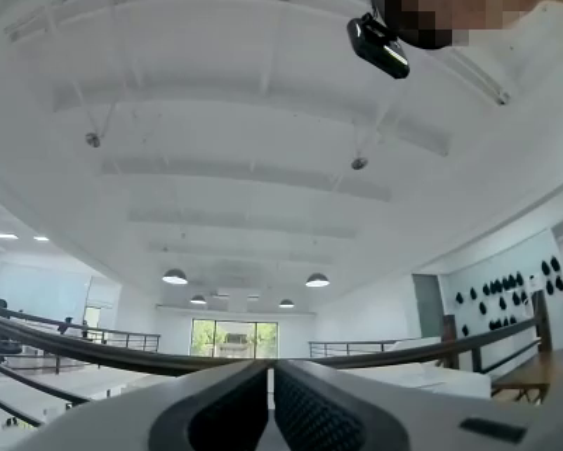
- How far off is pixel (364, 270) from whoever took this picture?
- Pixel (364, 270) has a depth from the camera of 497.6 centimeters.
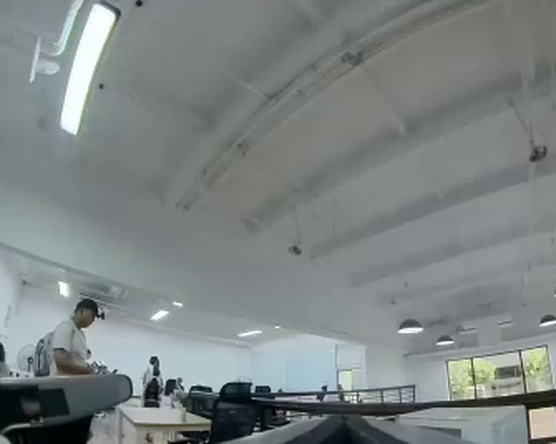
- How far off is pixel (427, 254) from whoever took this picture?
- Pixel (427, 254) has a depth from the camera of 443.3 centimeters.
